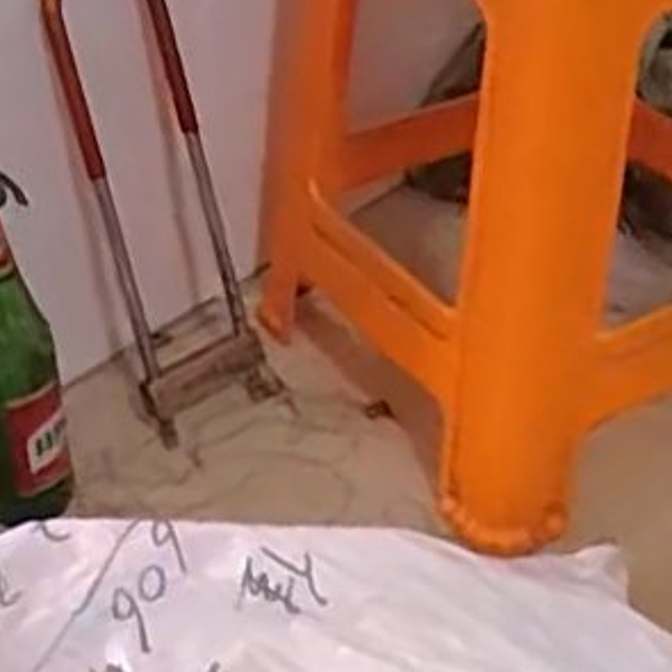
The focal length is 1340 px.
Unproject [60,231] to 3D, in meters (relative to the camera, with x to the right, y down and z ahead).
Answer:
(-0.253, -0.096, 1.231)

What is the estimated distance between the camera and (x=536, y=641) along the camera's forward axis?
0.780 meters

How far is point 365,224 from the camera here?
1248 millimetres

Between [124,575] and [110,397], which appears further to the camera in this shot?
[110,397]

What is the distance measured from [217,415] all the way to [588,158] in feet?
1.200

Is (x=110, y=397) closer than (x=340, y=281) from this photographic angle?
Yes

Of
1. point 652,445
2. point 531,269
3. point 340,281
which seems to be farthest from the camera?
point 340,281

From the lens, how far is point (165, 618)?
0.793m

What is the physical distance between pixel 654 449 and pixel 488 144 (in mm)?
305

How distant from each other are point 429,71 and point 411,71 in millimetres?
19

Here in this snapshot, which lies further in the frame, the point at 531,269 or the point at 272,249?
the point at 272,249

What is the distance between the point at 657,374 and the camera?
1012 millimetres

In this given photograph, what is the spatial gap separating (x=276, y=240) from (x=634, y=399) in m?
0.382

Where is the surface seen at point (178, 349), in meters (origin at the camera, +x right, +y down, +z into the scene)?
(-0.128, 0.011, 1.098)

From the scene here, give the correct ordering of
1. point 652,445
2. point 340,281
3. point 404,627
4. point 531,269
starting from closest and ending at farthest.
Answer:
point 404,627, point 531,269, point 652,445, point 340,281

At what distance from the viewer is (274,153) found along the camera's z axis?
3.924 feet

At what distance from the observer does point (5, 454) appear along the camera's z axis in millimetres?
950

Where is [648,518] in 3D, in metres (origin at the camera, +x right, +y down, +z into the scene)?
(0.233, 0.136, 1.002)

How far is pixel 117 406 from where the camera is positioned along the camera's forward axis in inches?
42.45

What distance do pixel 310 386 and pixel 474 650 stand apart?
0.413 m

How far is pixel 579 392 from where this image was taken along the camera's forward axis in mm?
1002

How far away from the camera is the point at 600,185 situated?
2.998 feet

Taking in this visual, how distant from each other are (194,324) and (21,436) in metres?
0.234
